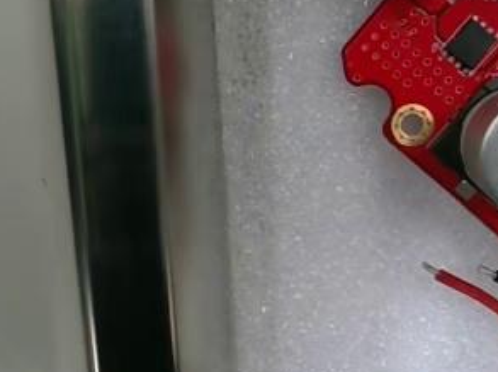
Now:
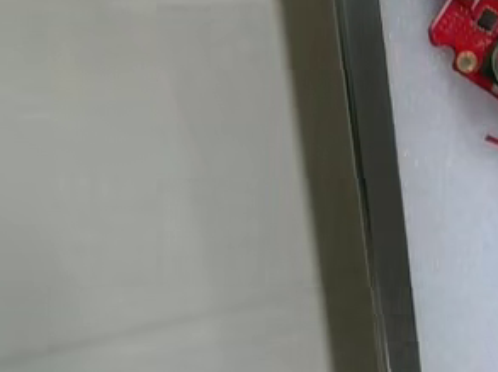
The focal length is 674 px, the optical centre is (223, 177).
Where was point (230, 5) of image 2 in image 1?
out of view
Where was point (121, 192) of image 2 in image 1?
out of view
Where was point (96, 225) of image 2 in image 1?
out of view
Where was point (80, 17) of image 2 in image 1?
out of view
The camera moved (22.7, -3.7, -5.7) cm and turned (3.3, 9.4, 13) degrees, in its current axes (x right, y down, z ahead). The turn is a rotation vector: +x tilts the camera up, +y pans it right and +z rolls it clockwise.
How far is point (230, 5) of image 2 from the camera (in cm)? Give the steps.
Match in image 1: out of view, so can't triangulate
Estimated depth ≈ 19.2 cm
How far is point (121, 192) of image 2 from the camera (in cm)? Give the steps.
Match in image 1: out of view, so can't triangulate
Estimated depth ≈ 19.4 cm
